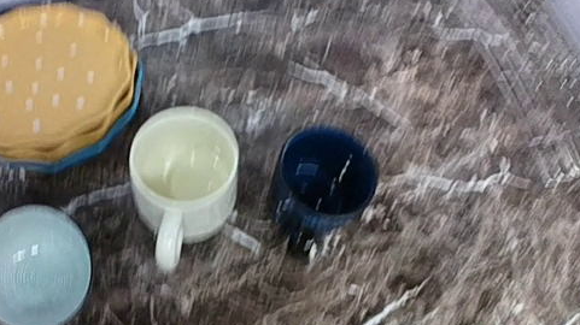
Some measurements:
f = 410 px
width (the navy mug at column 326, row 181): 9.8cm
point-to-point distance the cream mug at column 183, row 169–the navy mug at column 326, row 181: 15.2cm
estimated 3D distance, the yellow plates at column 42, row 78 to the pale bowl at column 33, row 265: 18.4cm
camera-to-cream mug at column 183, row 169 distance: 34.3cm
